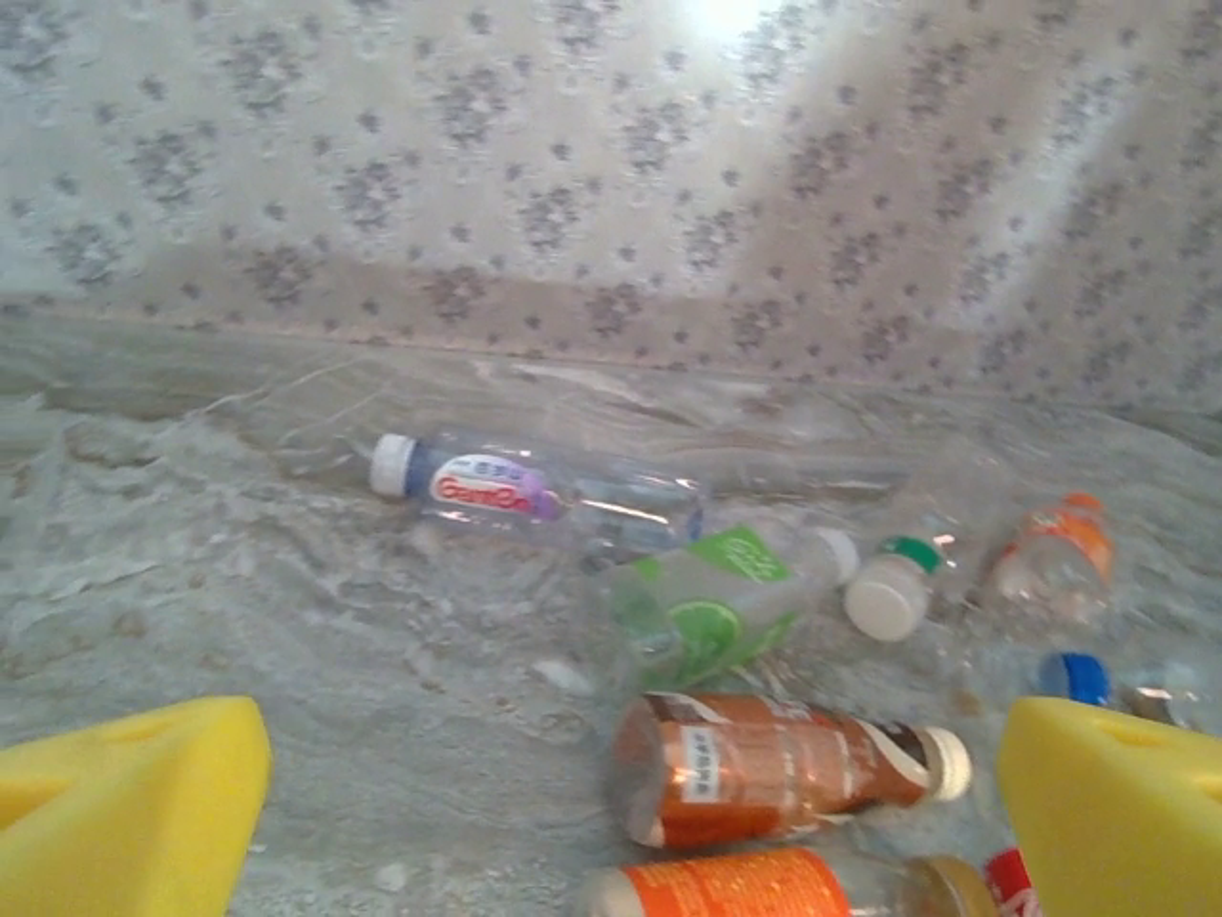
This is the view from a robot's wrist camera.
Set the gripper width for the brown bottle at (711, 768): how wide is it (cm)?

5.0

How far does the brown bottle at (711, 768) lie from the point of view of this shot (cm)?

28.0

